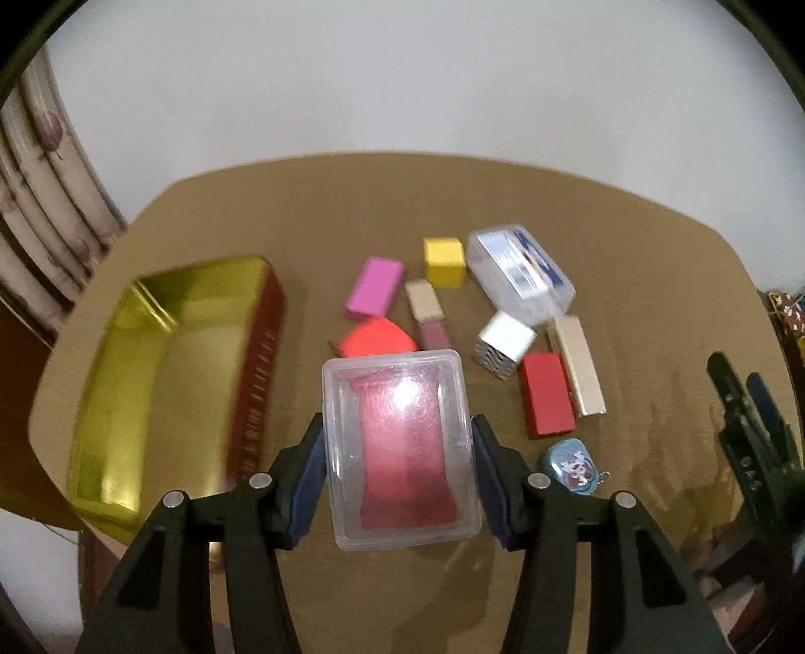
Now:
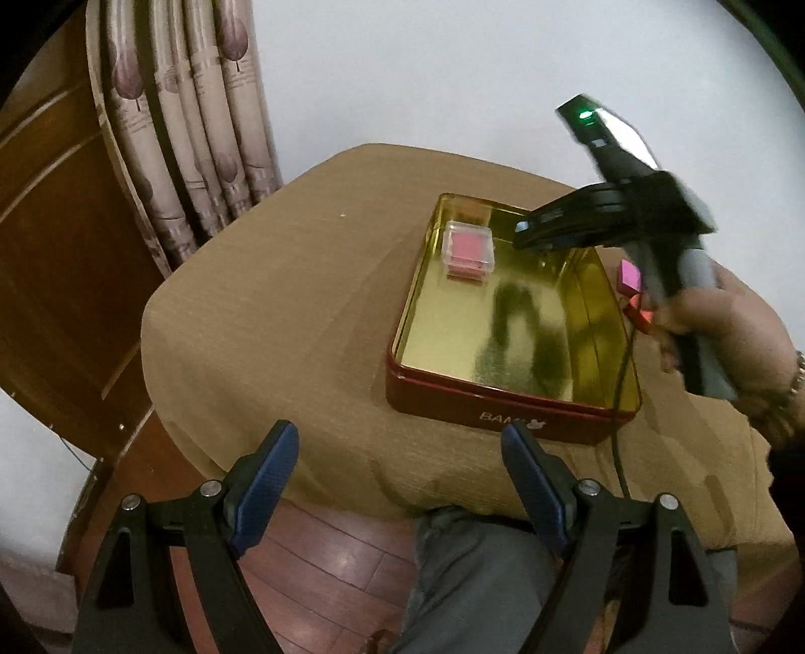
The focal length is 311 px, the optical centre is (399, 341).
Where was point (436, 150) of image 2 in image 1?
[222, 169]
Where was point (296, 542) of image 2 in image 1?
hidden
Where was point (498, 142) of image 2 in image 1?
[272, 135]
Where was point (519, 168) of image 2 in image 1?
[304, 154]
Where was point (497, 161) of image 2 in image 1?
[280, 155]
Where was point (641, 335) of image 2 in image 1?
hidden
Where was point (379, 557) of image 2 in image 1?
hidden
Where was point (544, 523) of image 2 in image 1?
on the gripper
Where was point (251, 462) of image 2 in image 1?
on the gripper
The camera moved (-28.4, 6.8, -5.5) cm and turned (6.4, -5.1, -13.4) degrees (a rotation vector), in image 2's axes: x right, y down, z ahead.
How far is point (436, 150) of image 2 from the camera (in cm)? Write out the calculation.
Same point in image 1: (222, 169)
Lens distortion: too large to triangulate
Estimated depth ≈ 55.0 cm
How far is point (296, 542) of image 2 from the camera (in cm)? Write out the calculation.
Same point in image 1: hidden, so can't triangulate
Estimated depth ≈ 55.9 cm
